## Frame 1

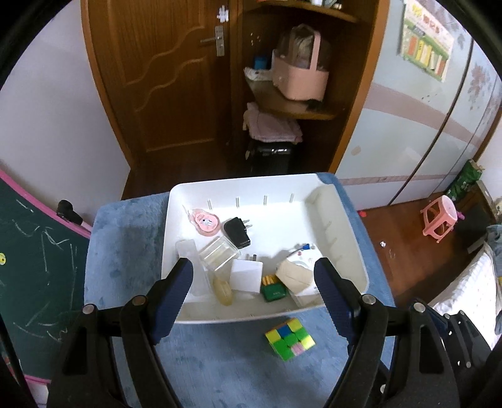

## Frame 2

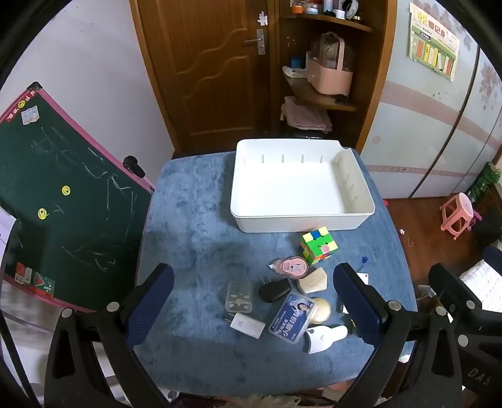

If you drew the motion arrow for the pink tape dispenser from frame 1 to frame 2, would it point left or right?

right

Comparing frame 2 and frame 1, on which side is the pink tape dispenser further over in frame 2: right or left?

right

